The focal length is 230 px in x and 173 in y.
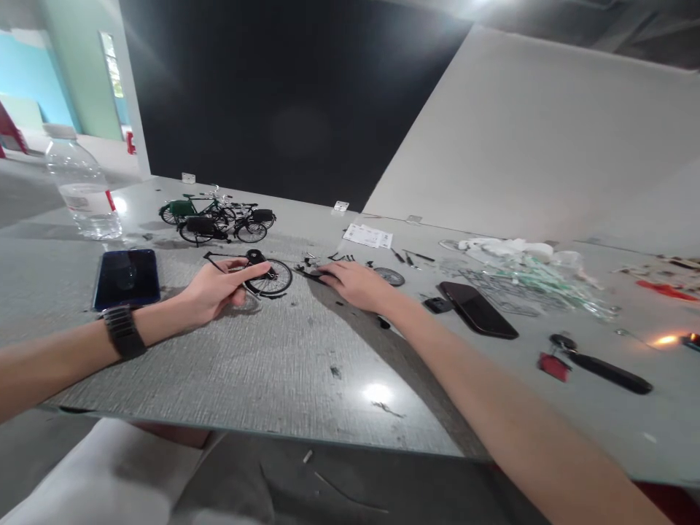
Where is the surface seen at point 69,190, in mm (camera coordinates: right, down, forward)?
(-451, -160, 250)

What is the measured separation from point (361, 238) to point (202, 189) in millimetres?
603

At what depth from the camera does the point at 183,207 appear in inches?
15.03

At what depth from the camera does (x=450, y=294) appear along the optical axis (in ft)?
1.746

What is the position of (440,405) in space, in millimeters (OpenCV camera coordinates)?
(94, 213, 303)

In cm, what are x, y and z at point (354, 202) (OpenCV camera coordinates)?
(1.0, -29.3, 86.4)

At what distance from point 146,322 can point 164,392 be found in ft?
0.295

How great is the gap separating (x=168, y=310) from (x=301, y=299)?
20.1 cm

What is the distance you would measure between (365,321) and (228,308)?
21.1cm

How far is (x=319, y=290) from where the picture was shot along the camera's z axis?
40.2cm

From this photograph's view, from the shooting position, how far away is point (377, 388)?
286 mm

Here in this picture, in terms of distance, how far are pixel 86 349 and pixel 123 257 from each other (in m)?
0.350

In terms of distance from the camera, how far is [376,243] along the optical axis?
0.672m

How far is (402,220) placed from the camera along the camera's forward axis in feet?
3.103

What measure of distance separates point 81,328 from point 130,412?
10.8 cm

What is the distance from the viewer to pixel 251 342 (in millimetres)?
261

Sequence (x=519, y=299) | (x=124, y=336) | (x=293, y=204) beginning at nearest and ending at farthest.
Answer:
(x=124, y=336) < (x=519, y=299) < (x=293, y=204)

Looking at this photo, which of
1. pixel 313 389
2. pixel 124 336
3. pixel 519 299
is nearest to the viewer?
pixel 124 336

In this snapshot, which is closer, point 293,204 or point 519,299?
point 519,299

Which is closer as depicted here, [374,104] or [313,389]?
[313,389]

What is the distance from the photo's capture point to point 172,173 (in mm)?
642

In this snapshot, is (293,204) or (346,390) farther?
(293,204)

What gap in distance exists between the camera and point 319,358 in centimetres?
28.4
